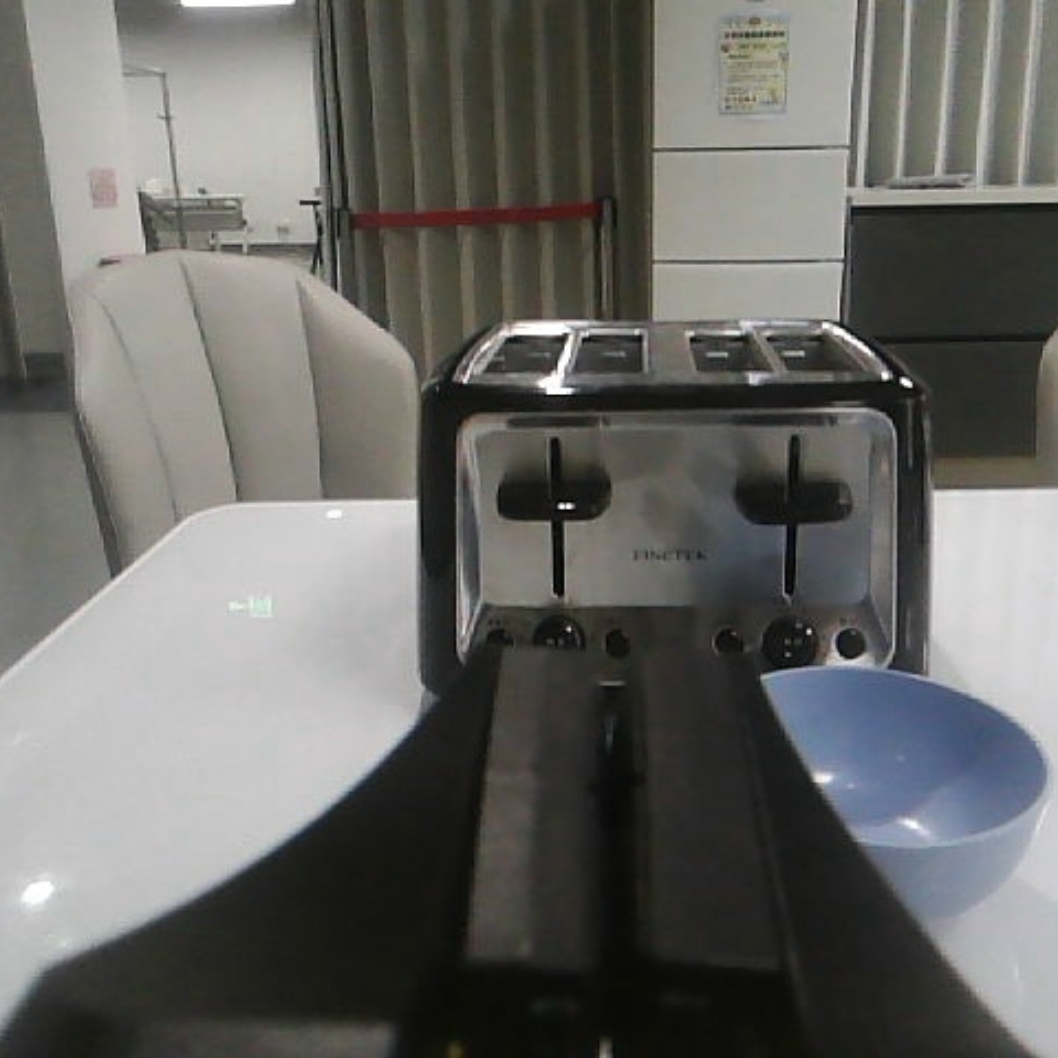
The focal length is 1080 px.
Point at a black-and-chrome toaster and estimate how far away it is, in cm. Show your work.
Location: (640, 486)
Edge pixels: (421, 508), (930, 487)
Span in the image = √((930 − 421)² + (508 − 487)²) = 509 px
Real span ≈ 24.7 cm
Depth = focal length × real span ÷ span in the image = 1080 × 24.7 ÷ 509 = 52.4 cm
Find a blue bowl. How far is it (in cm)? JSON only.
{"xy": [937, 783], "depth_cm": 46.3}
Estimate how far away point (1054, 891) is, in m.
0.428
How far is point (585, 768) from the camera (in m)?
0.092
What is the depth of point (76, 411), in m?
1.325
